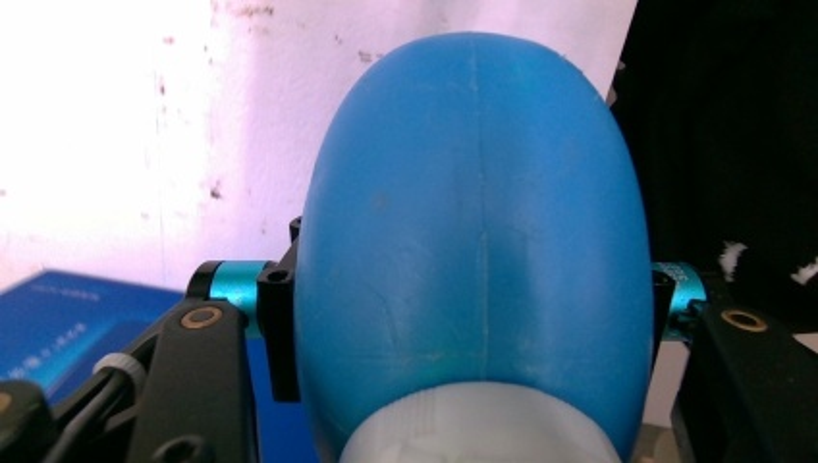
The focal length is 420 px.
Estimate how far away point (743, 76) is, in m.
0.321
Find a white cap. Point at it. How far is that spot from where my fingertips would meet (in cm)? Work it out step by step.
Where the fingertips would meet: at (445, 259), depth ≈ 11.4 cm
White cap: at (463, 421), depth ≈ 5.4 cm
Forward = object depth - fingertip depth = 5.4 - 11.4 = -6.0 cm
Right of the fingertips ≈ -0.2 cm
Down from the fingertips ≈ 1.7 cm
Total distance = √(forward² + right² + down²) = √((-6.0)² + (-0.2)² + 1.7²) = 6.2 cm
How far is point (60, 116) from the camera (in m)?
0.282
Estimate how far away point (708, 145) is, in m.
0.342
